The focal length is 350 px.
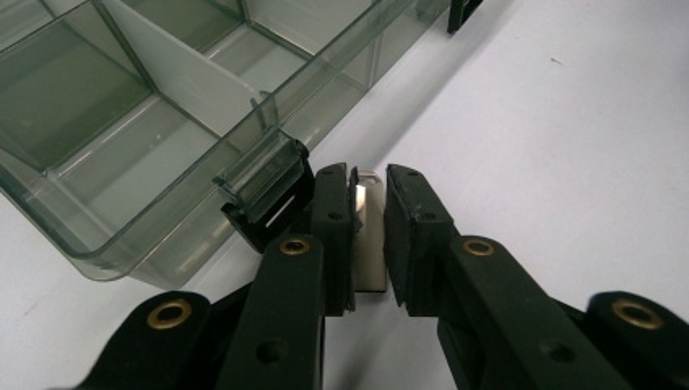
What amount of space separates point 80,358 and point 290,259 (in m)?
0.08

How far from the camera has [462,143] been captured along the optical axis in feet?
0.42

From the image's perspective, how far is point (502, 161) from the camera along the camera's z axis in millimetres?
124

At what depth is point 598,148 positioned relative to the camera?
0.13 metres

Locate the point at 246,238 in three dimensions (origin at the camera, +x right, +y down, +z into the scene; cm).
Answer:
(-2.7, 1.2, 9.6)

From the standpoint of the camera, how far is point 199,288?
0.338ft

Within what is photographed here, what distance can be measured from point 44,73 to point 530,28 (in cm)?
18.0

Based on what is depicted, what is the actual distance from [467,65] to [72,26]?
0.13m

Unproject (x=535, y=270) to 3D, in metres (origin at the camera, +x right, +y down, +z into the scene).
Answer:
(0.058, 0.023, 0.107)

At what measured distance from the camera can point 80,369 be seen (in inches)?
3.68

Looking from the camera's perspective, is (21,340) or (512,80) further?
(512,80)

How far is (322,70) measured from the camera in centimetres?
9.3

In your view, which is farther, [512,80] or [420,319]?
[512,80]

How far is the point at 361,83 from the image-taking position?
12.4 centimetres

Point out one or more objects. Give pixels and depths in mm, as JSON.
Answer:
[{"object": "small metal plate", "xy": [371, 244], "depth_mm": 94}]

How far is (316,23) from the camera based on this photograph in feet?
0.42

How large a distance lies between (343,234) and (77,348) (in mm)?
84

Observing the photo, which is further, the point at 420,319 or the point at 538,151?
the point at 538,151
